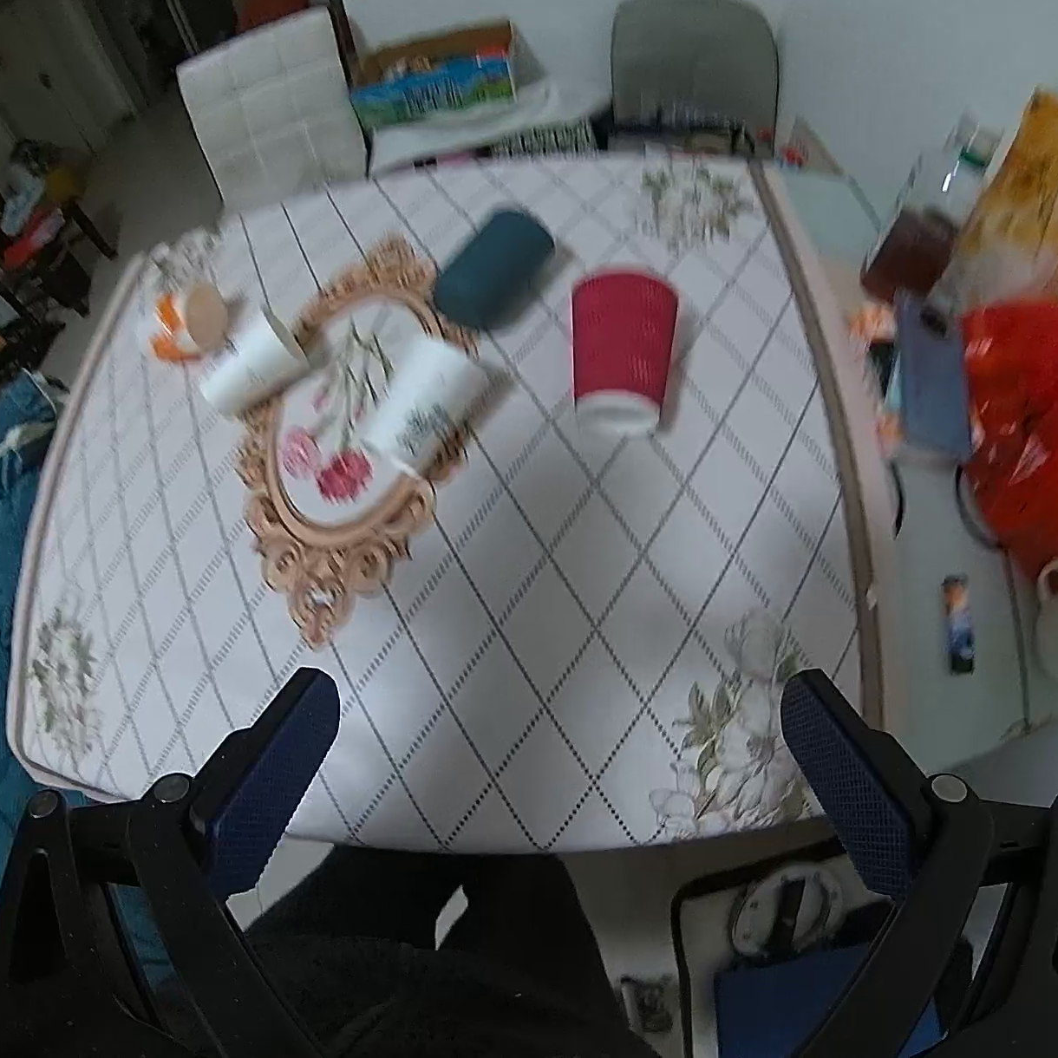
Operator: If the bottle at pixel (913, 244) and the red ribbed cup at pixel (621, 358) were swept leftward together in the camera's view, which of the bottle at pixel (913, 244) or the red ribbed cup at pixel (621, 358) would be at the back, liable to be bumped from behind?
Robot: the bottle
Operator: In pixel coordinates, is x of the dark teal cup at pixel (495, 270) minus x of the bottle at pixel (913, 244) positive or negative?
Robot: negative
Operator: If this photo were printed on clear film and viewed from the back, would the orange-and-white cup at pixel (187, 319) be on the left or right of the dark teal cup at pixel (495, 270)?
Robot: right
